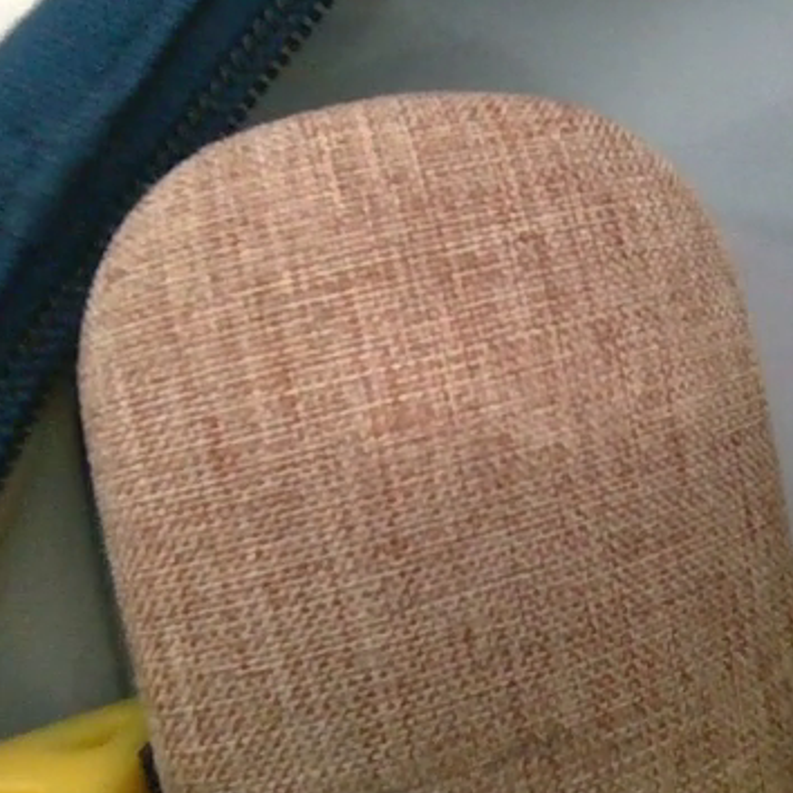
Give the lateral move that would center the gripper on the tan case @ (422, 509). 0.3 inches left.
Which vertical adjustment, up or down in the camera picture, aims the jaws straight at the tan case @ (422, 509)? Up.
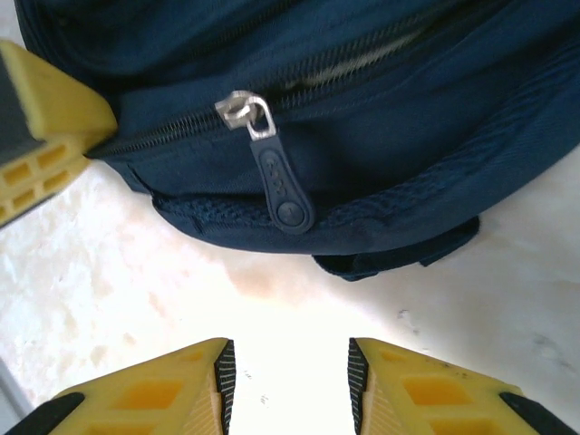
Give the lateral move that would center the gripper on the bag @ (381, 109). 1.1 inches right.
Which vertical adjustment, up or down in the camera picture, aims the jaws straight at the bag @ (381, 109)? Up.
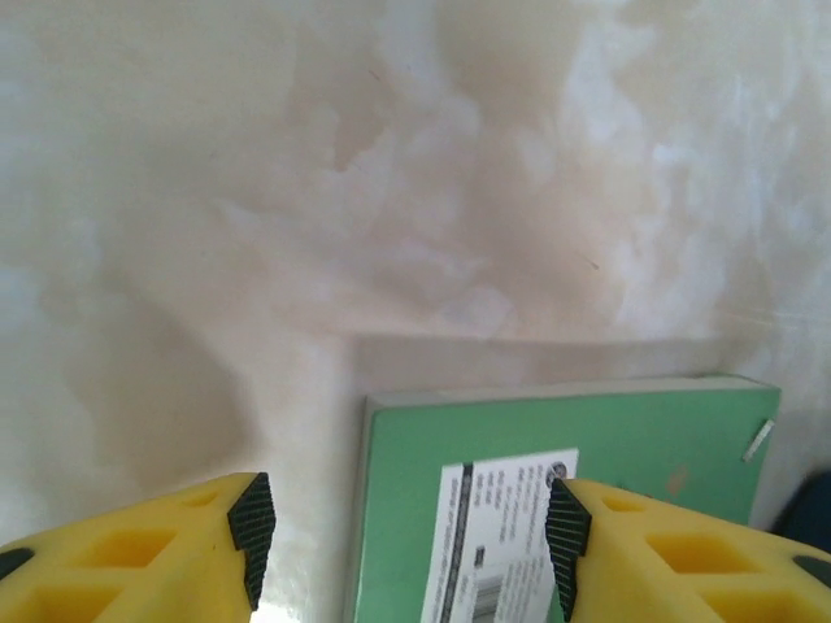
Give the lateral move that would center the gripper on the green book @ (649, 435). 2.6 inches right.
